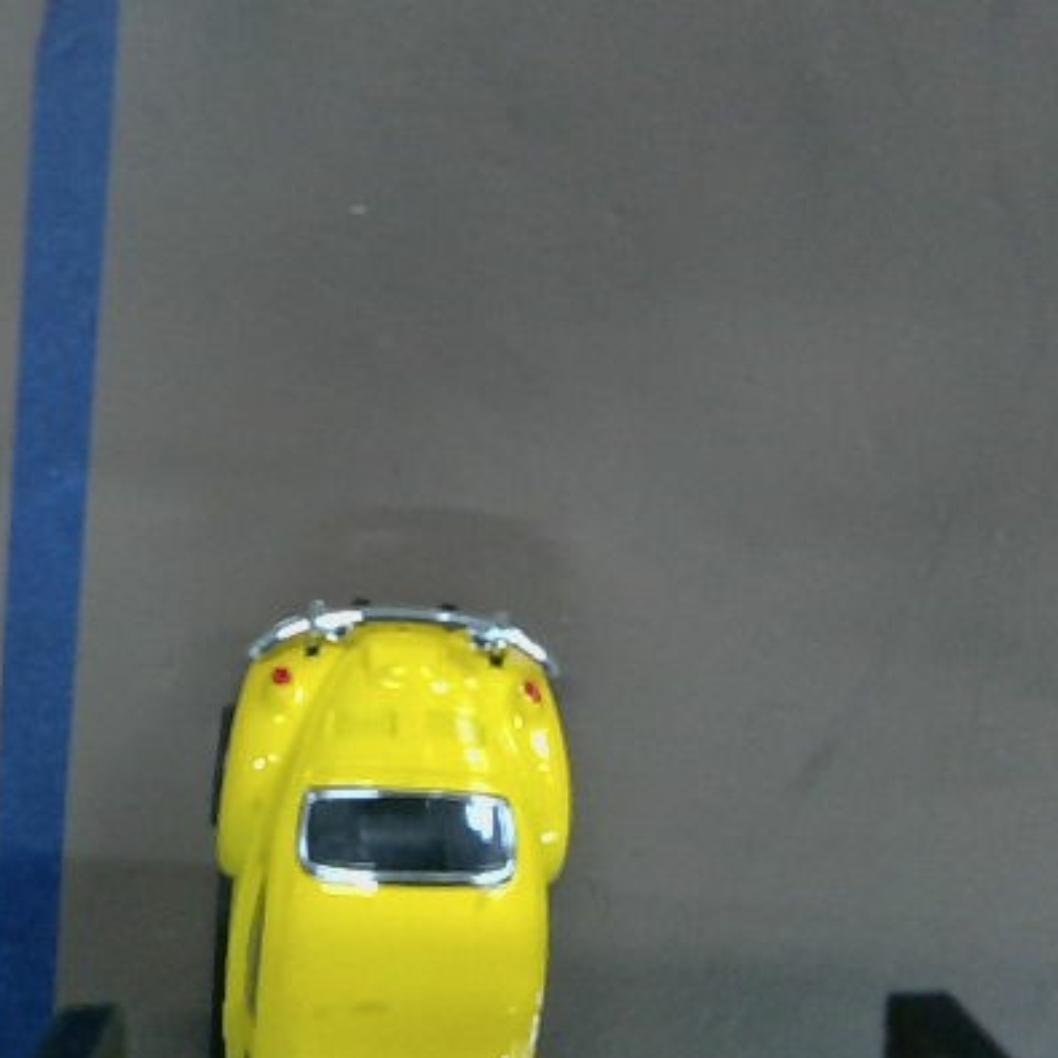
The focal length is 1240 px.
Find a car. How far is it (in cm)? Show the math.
Position in the image: (395, 767)
Edge pixels: (226, 909), (547, 925)
Size in pixels = √((547 − 226)² + (925 − 909)²) = 321 px
Actual size ≈ 4.0 cm
Distance = focal length × actual size ÷ size in pixels = 1240 × 4.0 ÷ 321 = 15.5 cm
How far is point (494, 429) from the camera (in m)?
0.171
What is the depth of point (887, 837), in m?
0.188
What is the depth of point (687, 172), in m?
0.166
